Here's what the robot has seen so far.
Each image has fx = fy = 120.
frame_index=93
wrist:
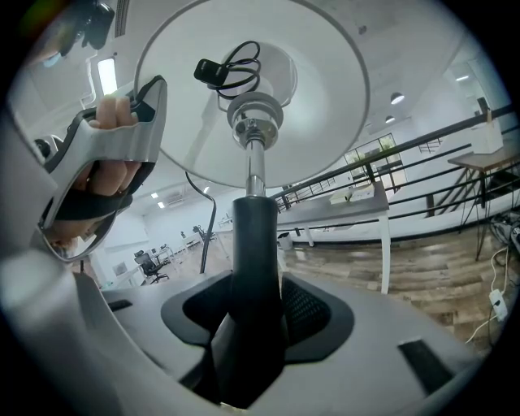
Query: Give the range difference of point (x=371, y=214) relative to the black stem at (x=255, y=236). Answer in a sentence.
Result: Point (x=371, y=214) sits deeper in the scene than the black stem at (x=255, y=236), by 473 millimetres.
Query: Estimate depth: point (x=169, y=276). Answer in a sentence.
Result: The distance from the camera to point (x=169, y=276) is 3006 millimetres.
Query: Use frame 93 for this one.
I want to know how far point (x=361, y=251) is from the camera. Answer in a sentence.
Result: The image puts point (x=361, y=251) at a depth of 1208 millimetres.
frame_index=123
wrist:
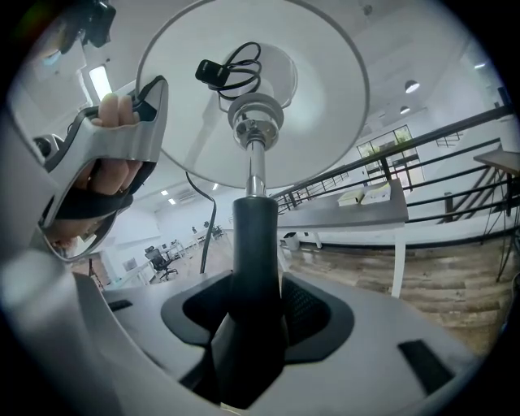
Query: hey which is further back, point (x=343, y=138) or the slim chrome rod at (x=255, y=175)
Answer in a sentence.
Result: Comparing the slim chrome rod at (x=255, y=175) and point (x=343, y=138), the more distant object is point (x=343, y=138).
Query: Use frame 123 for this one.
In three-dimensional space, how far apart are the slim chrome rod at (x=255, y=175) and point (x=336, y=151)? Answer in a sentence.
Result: A straight line from the slim chrome rod at (x=255, y=175) to point (x=336, y=151) would be 130 millimetres long.
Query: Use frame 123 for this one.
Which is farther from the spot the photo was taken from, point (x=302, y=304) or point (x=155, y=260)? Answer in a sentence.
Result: Given point (x=302, y=304) and point (x=155, y=260), the farther one from the lens is point (x=155, y=260).
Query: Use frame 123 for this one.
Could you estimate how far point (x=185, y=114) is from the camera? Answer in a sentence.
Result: The z-distance from the camera to point (x=185, y=114) is 118 millimetres.
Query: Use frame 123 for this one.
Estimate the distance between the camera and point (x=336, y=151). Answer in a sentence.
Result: The distance from the camera to point (x=336, y=151) is 144 millimetres.
